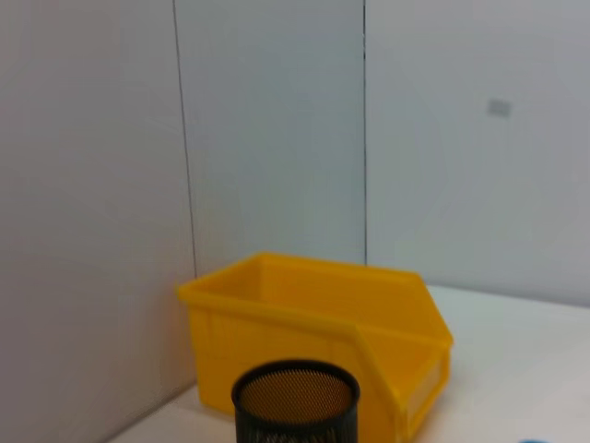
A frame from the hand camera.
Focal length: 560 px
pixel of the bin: (313, 324)
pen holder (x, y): (295, 403)
